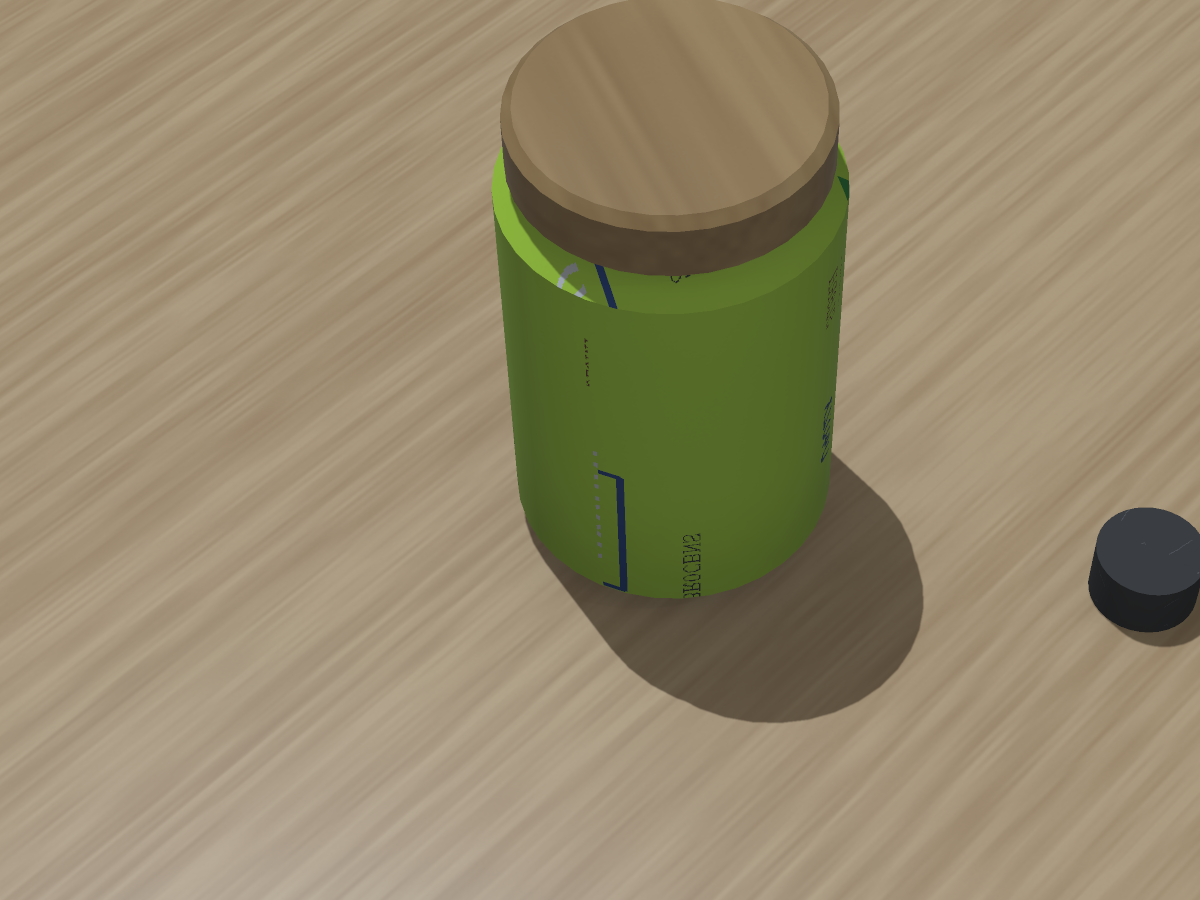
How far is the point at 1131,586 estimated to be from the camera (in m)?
0.488

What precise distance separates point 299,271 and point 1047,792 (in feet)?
0.691

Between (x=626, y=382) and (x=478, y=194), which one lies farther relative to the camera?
(x=478, y=194)

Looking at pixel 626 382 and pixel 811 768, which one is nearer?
pixel 626 382

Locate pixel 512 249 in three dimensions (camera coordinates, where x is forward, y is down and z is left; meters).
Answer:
(0.443, -0.036, 0.016)

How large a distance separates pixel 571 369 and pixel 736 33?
0.224 feet

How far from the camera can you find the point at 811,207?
43.3 centimetres

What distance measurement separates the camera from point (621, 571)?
0.494m

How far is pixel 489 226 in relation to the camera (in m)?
0.574

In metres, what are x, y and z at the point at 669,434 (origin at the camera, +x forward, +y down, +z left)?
(0.457, -0.003, -0.013)

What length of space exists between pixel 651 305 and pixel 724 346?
1.7 cm

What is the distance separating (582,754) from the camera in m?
0.483

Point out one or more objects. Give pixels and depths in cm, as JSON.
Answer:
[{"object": "cap", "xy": [1146, 569], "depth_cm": 49.0}]

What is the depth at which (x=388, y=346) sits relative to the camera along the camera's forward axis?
55.1cm

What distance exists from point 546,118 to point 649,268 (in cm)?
3.4

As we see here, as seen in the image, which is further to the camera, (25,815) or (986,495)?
(986,495)

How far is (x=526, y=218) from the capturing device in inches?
17.20

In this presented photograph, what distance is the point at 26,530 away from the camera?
0.522 meters
